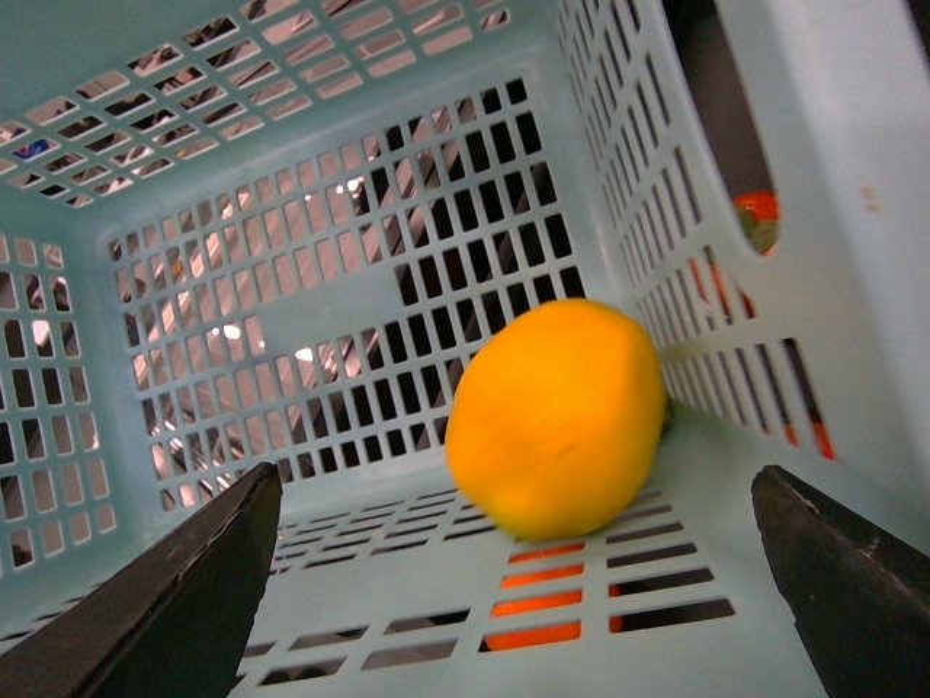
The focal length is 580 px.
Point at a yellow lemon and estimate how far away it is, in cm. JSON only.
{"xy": [560, 415], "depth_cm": 17.9}
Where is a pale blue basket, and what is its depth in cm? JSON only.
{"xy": [350, 262], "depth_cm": 32.3}
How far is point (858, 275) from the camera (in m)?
0.09
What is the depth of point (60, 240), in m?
0.33
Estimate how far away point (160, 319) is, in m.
0.34
